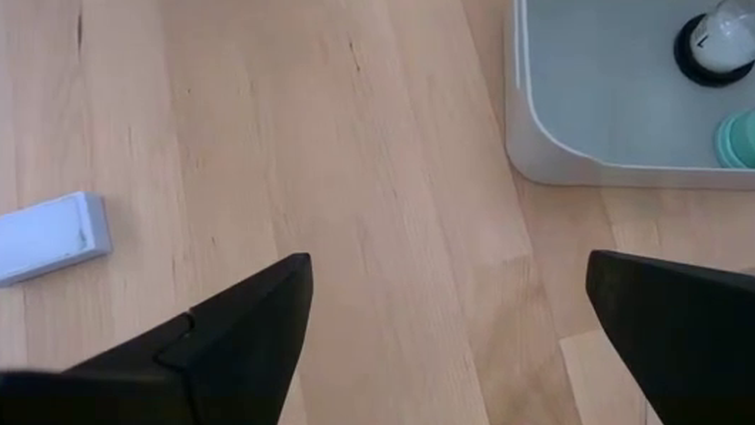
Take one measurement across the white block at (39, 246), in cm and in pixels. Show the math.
Real size ≈ 3.7 cm
Opposite edges: (27, 206), (48, 272)
Size in pixels = √((48 − 27)² + (272 − 206)²) = 69 px
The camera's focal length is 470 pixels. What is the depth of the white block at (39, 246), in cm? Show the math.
Distance from the camera = focal length × real size / size in pixels = 470 × 3.7 / 69 = 25.2 cm
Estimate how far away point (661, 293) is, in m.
0.082
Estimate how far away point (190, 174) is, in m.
0.270
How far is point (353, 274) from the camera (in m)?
0.259
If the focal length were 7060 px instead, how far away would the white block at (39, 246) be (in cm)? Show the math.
Distance from the camera = focal length × real size / size in pixels = 7060 × 3.7 / 69 = 378.6 cm
